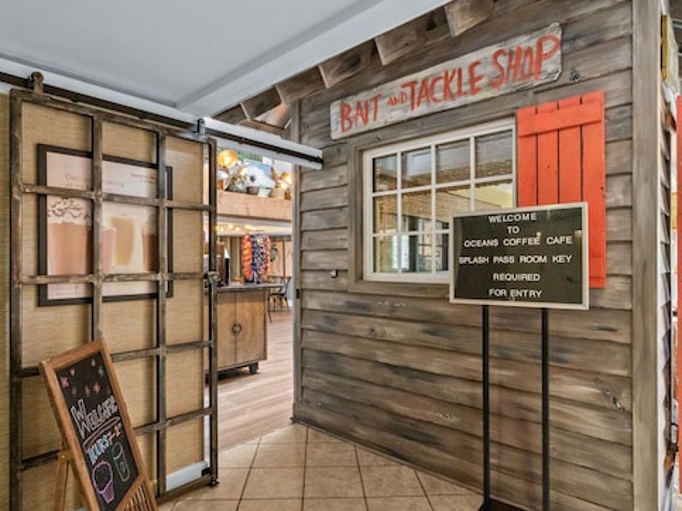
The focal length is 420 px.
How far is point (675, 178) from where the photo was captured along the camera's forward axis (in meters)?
2.70

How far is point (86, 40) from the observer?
211cm

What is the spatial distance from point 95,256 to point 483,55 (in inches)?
94.9

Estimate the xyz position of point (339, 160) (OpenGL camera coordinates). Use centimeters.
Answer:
(-2, 75, -331)

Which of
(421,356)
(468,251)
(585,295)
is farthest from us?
(421,356)

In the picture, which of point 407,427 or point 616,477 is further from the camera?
point 407,427

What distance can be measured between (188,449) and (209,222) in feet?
4.61

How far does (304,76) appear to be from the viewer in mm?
3225

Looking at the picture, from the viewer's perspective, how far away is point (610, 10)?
211 cm

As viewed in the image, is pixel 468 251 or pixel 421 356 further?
pixel 421 356

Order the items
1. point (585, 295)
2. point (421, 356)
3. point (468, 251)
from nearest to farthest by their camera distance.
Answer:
point (585, 295) < point (468, 251) < point (421, 356)

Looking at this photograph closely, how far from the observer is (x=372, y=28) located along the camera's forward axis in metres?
1.98

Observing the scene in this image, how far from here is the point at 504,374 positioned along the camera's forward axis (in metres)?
2.43

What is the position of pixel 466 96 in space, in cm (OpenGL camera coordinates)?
(76, 96, -258)

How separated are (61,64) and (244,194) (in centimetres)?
456

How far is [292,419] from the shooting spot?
11.9ft

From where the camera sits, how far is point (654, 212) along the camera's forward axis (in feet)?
6.53

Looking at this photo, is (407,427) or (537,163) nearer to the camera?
(537,163)

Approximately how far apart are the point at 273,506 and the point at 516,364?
1584 millimetres

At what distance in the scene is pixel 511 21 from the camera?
7.97 ft

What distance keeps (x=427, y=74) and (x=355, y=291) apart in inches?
62.2

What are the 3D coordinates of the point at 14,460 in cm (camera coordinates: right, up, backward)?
(-140, -88, -176)

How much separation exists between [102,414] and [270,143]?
6.33ft
